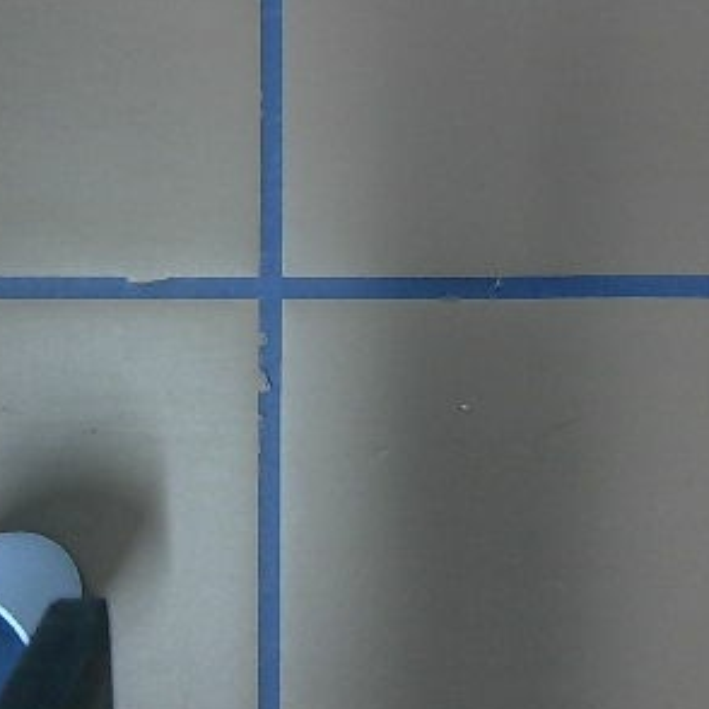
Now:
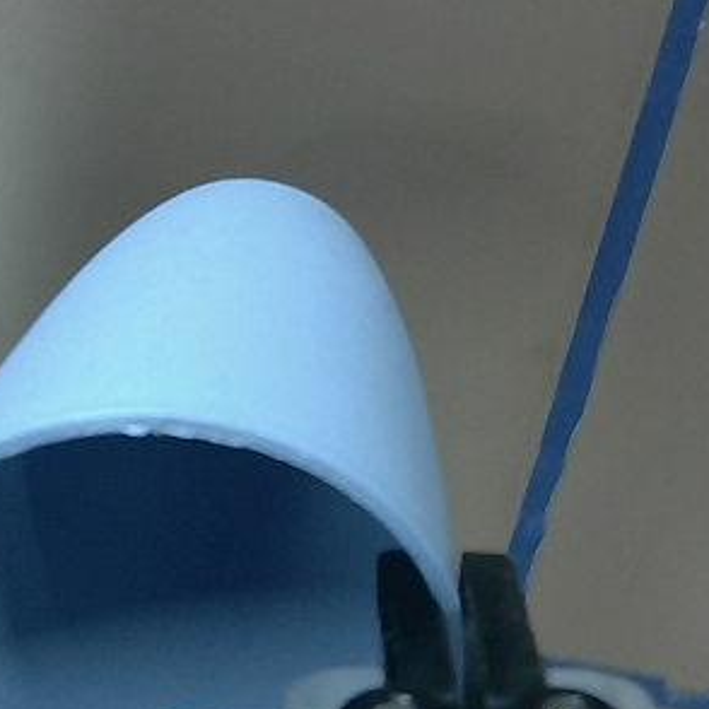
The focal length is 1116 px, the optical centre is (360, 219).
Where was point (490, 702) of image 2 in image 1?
on the gripper
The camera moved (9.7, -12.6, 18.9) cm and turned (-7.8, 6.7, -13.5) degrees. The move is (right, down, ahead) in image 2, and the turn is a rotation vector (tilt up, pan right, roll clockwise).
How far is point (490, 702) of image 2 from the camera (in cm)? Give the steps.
Match in image 1: it moves with the camera, so can't triangulate
Depth ≈ 12.2 cm
